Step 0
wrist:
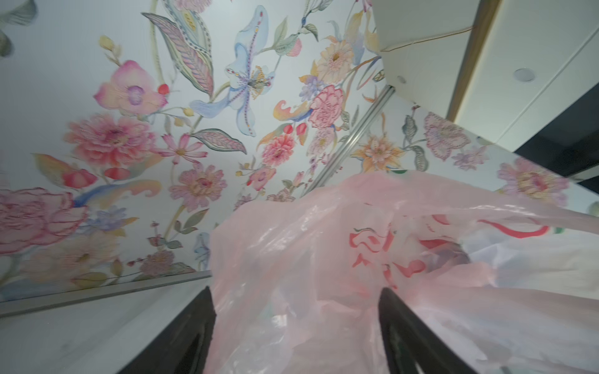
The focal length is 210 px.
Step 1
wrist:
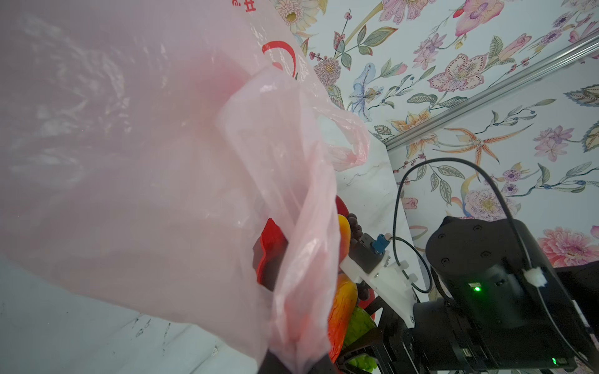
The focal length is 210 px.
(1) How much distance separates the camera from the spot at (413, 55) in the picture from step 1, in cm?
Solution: approximately 60.5 cm
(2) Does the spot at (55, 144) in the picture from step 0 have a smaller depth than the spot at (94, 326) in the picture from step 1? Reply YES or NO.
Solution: NO
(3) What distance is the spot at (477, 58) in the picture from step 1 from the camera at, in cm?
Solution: approximately 61.9 cm
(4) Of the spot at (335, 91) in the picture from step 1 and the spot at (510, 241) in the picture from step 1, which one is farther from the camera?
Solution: the spot at (335, 91) in the picture from step 1
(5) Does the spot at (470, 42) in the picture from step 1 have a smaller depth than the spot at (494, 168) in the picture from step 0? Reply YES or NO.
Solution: YES
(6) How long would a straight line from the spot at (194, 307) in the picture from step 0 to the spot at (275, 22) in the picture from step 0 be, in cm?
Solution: approximately 50.9 cm
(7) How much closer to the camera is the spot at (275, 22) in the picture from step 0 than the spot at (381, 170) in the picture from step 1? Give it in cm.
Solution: 30.1 cm
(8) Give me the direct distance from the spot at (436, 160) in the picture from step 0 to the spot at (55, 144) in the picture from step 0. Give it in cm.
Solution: approximately 98.6 cm
